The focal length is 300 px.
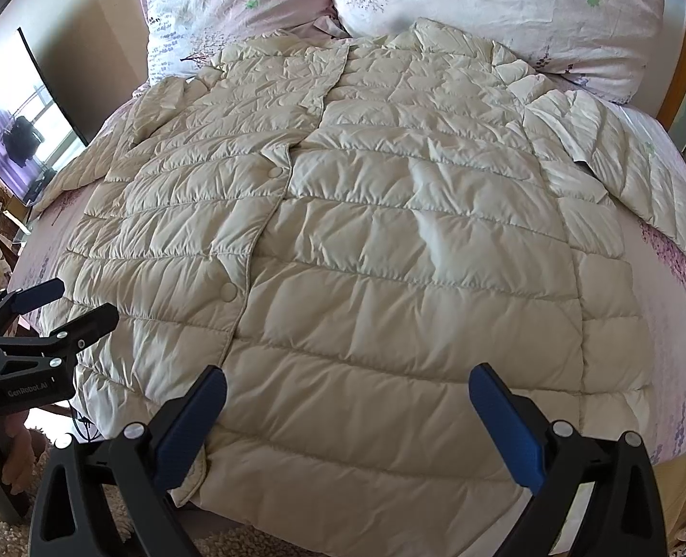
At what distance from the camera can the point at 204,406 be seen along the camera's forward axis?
0.09 m

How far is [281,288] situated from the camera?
0.431ft

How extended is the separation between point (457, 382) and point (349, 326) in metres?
0.05

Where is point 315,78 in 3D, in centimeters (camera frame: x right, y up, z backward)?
(-2.6, 18.8, -22.9)

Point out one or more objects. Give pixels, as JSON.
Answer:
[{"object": "dark screen", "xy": [36, 105]}]

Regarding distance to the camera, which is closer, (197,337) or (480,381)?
(480,381)

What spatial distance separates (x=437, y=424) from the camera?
0.10 meters

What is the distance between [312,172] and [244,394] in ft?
0.40

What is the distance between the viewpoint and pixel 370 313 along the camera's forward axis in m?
0.12

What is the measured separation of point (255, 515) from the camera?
8.4 centimetres

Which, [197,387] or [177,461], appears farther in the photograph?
[197,387]

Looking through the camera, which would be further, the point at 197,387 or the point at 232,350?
the point at 232,350

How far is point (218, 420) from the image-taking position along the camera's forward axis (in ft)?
0.34

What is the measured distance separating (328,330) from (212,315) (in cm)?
5.7

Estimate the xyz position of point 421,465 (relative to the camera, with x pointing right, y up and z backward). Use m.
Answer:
(0.029, -0.069, -0.090)

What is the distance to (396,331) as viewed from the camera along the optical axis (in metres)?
0.12

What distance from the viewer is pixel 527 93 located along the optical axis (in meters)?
0.21

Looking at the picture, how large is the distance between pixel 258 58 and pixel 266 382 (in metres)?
0.39
